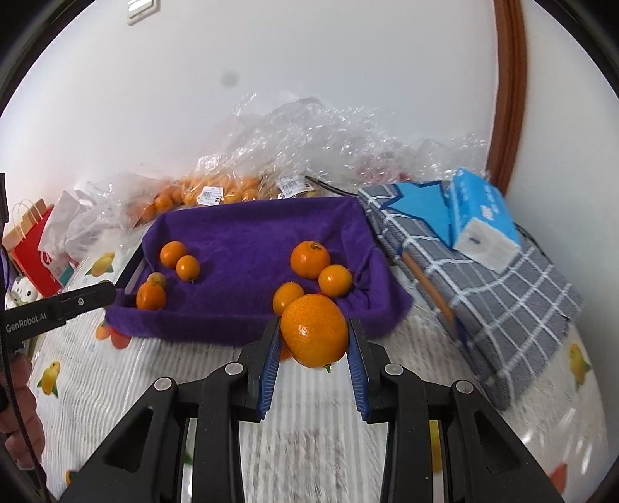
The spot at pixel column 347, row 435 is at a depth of 152 mm.
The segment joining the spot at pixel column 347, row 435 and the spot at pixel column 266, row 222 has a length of 297 mm.
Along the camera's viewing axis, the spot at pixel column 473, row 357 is 170 mm out.
